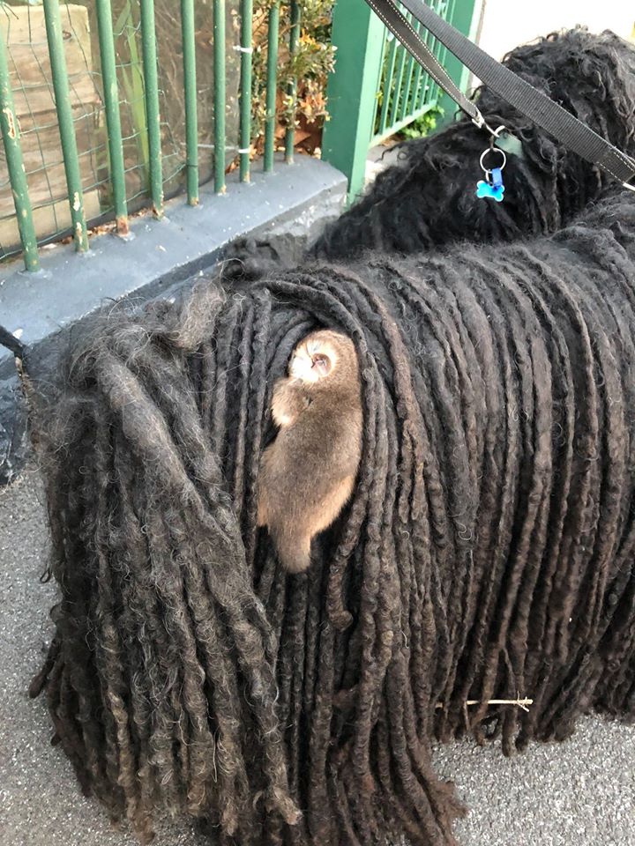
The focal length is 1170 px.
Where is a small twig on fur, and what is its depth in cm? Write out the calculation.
Pixel: (499, 702)
Edge pixels: (437, 702), (533, 702)
Size in the image = 533 - 437 = 96 px
Physical size ≈ 7.9 cm
Distance from the camera = focal length × physical size / size in the image = 1170 × 7.9 / 96 = 96.3 cm
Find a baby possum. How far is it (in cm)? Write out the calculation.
Pixel: (310, 446)
Edge pixels: (289, 571), (333, 331)
Size in the image = √((333 - 289)² + (571 - 331)²) = 244 px
Physical size ≈ 16.0 cm
Distance from the camera = focal length × physical size / size in the image = 1170 × 16.0 / 244 = 76.7 cm
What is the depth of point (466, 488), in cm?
81.5
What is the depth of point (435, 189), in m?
1.115
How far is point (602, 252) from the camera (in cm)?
90.4
